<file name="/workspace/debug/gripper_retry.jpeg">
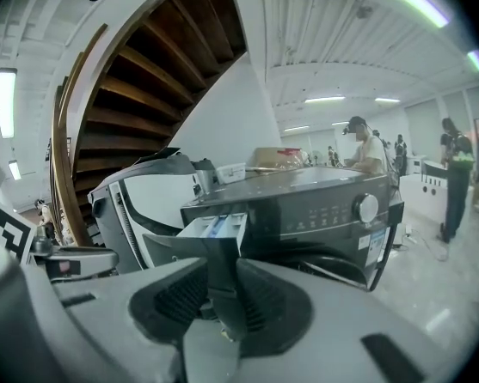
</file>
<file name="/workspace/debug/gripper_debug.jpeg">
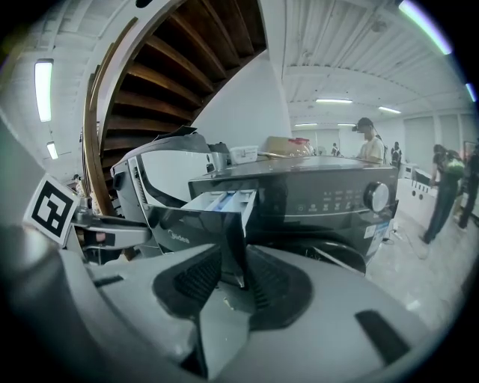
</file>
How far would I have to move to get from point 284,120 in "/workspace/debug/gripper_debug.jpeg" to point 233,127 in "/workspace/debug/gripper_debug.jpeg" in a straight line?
Approximately 75.7 cm.
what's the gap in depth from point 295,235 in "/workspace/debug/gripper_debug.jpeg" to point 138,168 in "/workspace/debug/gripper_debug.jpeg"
Approximately 24.8 cm.
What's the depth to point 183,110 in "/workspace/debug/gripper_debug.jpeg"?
Approximately 136.6 cm.
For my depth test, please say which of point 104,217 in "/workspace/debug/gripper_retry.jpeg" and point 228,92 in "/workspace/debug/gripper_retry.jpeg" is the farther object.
Point 228,92 in "/workspace/debug/gripper_retry.jpeg".
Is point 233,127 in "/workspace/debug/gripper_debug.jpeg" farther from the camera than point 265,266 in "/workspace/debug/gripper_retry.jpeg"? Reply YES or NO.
YES.
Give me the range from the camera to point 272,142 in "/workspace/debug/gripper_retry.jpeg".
Approximately 172.4 cm.
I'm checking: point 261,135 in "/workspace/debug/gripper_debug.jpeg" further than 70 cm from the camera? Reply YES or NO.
YES.
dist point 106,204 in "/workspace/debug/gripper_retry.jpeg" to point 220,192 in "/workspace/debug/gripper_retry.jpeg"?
Approximately 61.9 cm.
